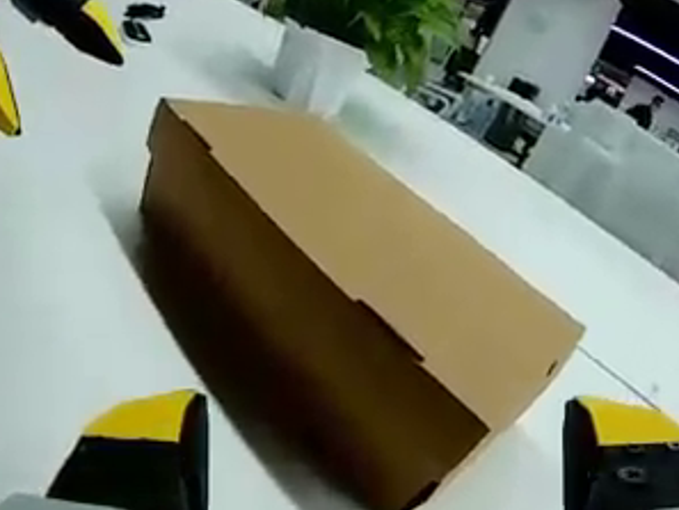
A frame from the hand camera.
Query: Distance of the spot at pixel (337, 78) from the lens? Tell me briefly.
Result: Somewhere near 73.3 centimeters.
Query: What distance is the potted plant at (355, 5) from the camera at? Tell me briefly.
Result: Around 64.8 centimeters.
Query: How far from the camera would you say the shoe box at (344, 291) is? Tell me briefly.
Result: 22.1 centimeters, roughly.
